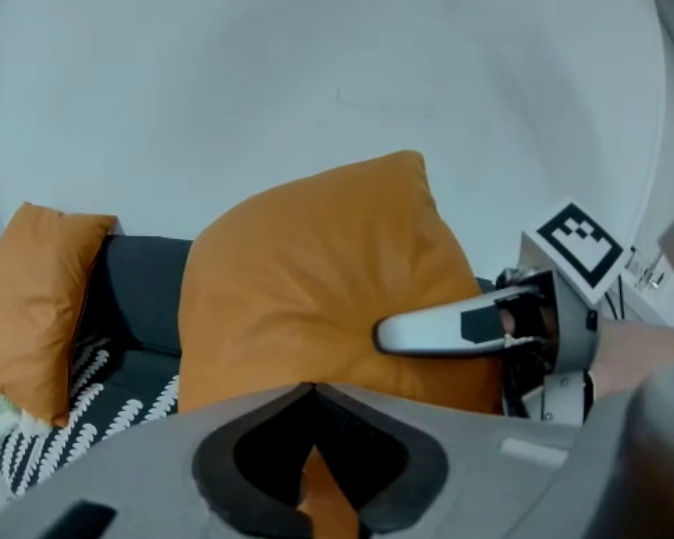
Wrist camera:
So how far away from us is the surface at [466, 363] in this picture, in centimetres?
12.0 cm
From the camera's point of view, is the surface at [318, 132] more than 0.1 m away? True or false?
True
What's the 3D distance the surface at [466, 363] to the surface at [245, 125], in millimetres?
450 mm
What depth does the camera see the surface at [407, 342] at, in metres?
0.120 m
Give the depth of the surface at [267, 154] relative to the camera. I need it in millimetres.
346 mm
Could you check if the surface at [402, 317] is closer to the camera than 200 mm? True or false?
True
